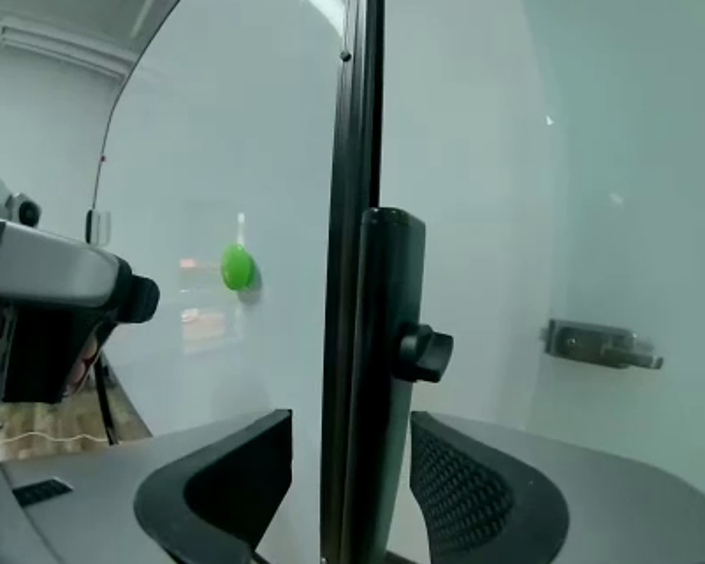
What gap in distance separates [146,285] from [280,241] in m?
0.076

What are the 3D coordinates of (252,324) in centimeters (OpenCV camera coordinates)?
(-6.0, 2.5, 15.2)

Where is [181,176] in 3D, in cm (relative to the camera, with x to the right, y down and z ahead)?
(-15.5, -9.5, 20.7)

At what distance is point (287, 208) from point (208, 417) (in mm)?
188

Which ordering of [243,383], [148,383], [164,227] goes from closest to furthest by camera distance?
[243,383]
[164,227]
[148,383]

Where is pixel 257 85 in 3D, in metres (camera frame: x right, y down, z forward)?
(-0.063, -0.130, 0.145)

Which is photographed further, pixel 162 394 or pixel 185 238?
pixel 162 394

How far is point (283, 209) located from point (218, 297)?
81 millimetres

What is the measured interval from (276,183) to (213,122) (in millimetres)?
106

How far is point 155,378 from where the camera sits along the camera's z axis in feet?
0.889

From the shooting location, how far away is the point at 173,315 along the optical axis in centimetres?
22.1

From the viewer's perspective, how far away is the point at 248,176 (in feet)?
0.489

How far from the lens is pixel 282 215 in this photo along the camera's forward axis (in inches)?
5.34

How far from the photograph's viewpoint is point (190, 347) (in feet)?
0.656

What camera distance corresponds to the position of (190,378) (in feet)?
0.676

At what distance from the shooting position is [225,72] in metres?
0.170

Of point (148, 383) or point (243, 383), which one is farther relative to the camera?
point (148, 383)

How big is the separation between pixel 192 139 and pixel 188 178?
0.037 metres

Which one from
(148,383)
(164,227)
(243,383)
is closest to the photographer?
(243,383)

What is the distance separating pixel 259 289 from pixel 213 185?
0.296ft

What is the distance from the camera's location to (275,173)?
0.451 ft

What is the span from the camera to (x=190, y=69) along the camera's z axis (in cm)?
21.9
